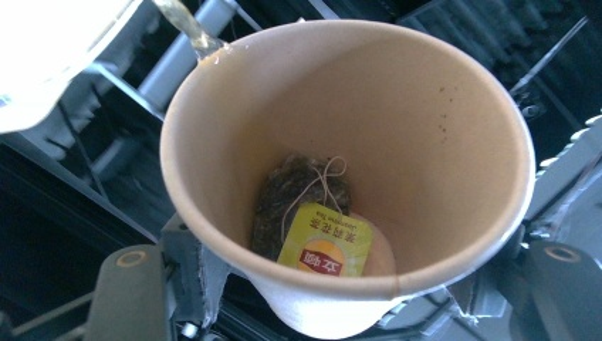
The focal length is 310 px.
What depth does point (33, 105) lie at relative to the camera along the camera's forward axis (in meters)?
0.350

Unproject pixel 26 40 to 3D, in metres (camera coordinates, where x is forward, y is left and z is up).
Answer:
(0.276, 0.246, 0.116)

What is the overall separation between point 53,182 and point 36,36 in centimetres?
105.6

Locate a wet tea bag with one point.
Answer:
[294,195]

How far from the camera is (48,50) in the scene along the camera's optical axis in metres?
0.309

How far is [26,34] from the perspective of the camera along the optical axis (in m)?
0.272

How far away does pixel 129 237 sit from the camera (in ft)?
3.869

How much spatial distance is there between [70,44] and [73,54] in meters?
0.018

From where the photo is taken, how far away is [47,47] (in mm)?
305

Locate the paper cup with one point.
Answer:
[341,142]

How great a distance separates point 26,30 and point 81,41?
77 millimetres

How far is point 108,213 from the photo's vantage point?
116.0cm

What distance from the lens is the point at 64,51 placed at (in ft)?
1.081

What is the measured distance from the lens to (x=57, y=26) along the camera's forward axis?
295 millimetres

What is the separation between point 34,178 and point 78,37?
101.0 cm

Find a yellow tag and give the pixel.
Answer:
(327, 249)

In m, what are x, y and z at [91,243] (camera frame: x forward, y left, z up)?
(1.080, 0.736, -0.259)
